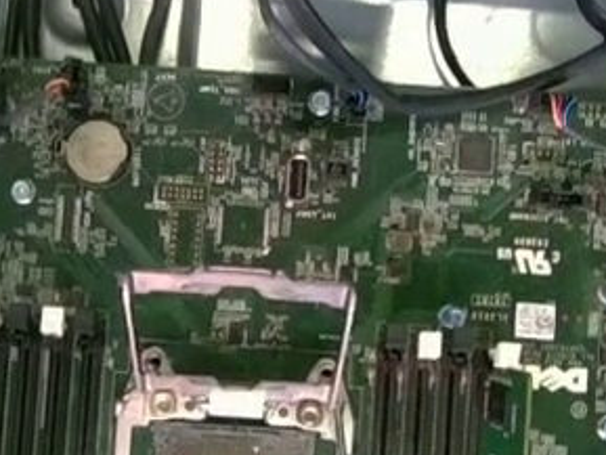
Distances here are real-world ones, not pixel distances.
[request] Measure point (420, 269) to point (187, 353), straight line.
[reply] 8.0 centimetres
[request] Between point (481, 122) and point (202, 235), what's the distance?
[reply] 9.8 centimetres
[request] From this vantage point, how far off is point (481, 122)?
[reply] 27.6 centimetres
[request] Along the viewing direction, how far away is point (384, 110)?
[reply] 27.5 centimetres
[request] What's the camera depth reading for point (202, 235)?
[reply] 26.9 centimetres
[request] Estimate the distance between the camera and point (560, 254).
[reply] 27.4 centimetres
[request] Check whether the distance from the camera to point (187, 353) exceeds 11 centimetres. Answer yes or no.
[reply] Yes
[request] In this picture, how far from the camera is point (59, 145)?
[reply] 26.2 centimetres
